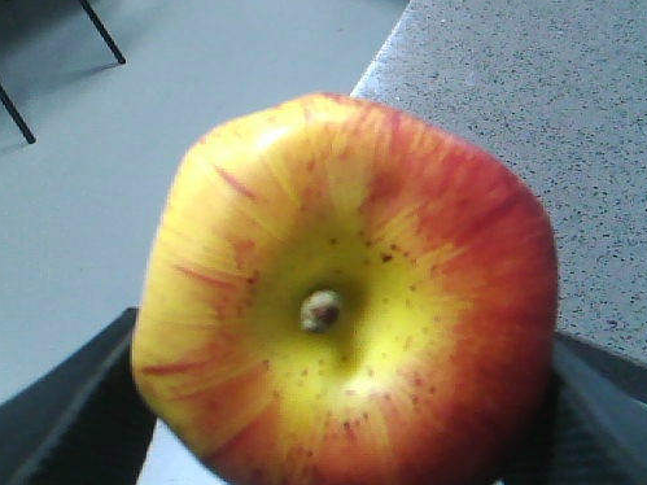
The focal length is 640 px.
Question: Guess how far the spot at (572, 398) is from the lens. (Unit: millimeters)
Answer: 87

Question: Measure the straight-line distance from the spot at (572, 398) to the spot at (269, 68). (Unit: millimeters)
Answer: 1798

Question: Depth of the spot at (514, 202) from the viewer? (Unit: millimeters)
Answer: 100

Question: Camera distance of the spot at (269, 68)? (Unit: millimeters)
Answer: 1798

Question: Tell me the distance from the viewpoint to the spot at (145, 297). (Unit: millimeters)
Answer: 98

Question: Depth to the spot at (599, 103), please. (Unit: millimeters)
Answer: 492

